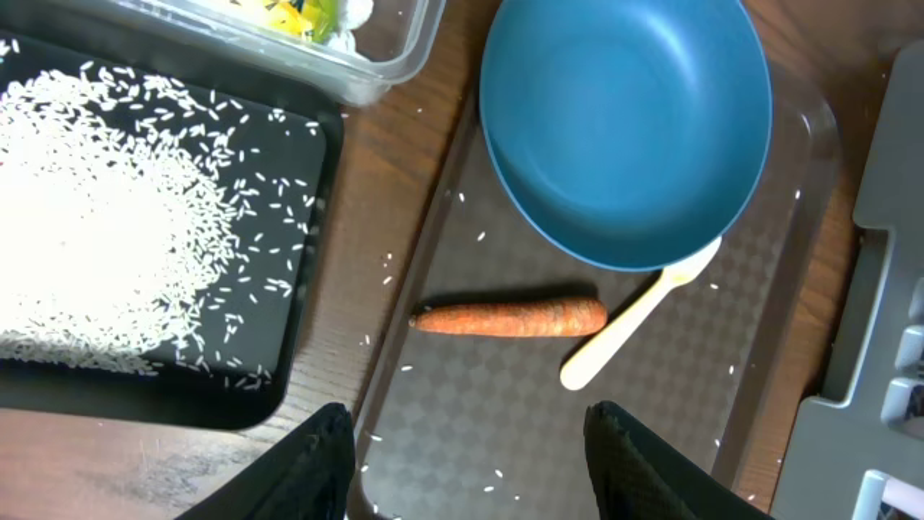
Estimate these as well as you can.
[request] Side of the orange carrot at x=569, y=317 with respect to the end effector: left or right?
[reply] Right
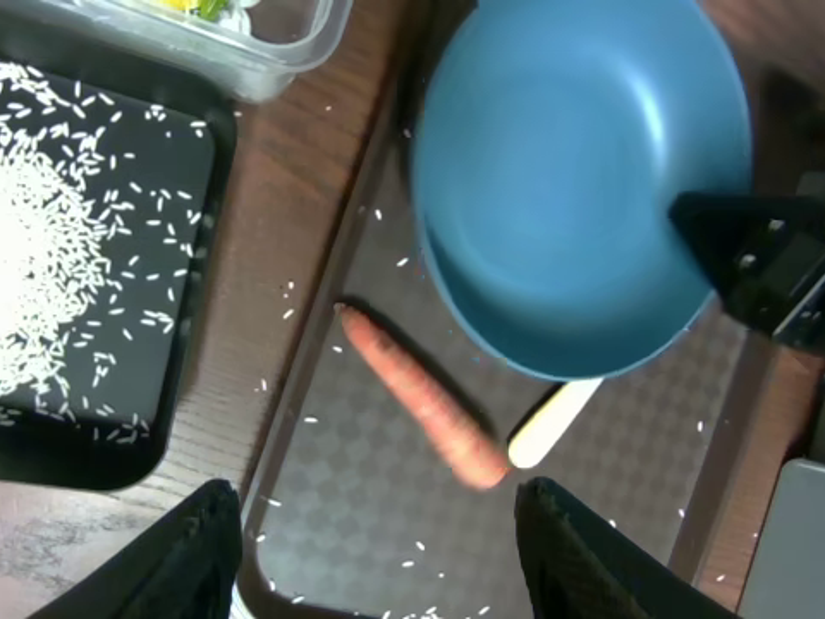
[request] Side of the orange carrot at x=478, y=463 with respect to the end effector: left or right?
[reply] Right
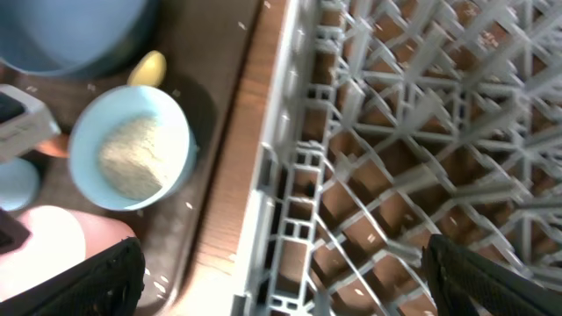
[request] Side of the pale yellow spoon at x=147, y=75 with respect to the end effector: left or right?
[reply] Left
